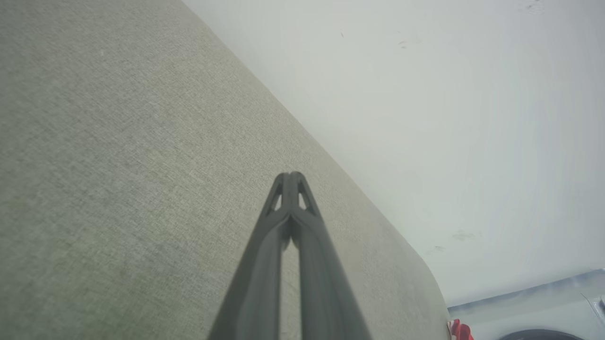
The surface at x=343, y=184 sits 0.428 m from the camera.
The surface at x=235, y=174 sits 0.233 m from the camera.
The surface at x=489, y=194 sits 0.709 m from the camera.
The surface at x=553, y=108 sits 0.545 m from the camera.
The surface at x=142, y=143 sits 0.178 m from the camera.
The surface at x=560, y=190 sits 0.664 m from the camera.
